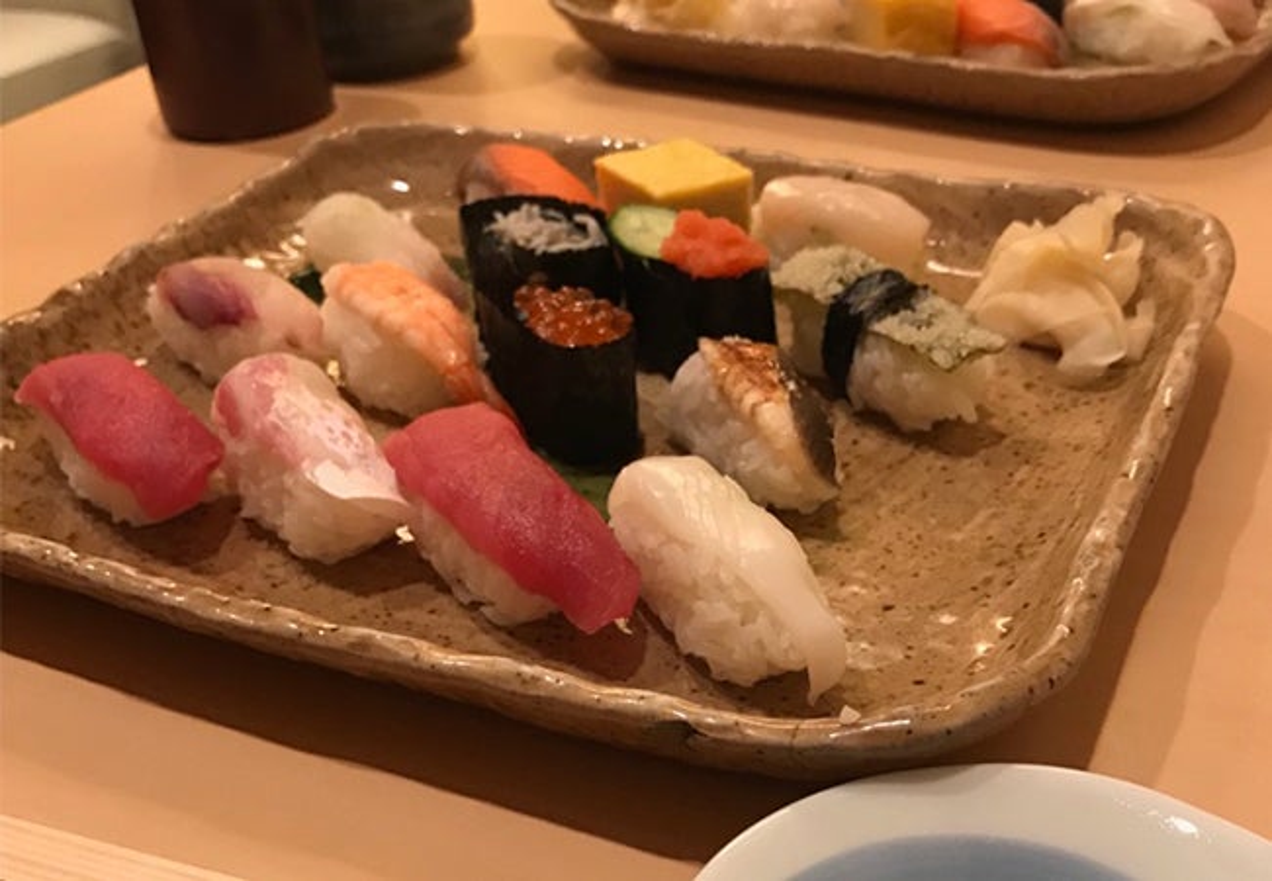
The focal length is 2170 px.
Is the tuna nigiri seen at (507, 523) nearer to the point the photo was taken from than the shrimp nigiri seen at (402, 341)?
Yes.
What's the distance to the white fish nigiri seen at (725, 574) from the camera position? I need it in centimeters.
~43.7 cm.
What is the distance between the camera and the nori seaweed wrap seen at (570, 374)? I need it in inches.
~20.1 in.
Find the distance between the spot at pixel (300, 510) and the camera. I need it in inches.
~18.8 in.
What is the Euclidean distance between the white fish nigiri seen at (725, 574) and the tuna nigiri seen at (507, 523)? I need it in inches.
~1.8 in.
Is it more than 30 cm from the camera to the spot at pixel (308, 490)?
Yes.
